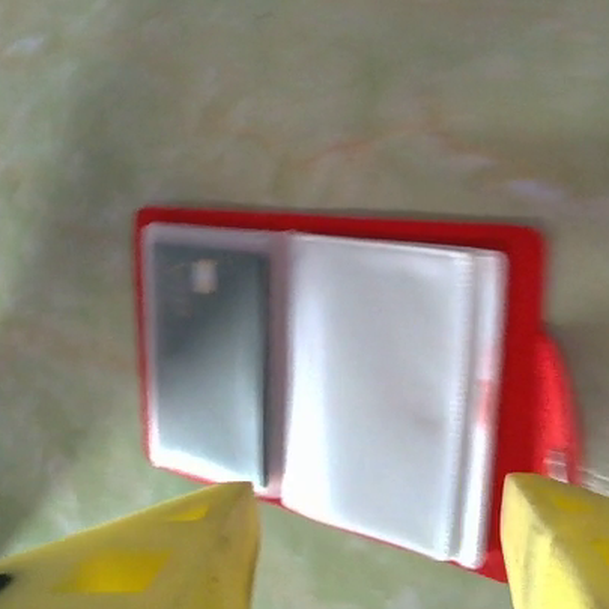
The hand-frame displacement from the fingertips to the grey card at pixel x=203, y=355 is 6.4 cm left, 4.7 cm down and 11.8 cm forward.
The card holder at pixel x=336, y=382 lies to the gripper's left.
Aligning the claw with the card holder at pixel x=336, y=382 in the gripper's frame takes 1.3 cm left and 3.9 cm down.
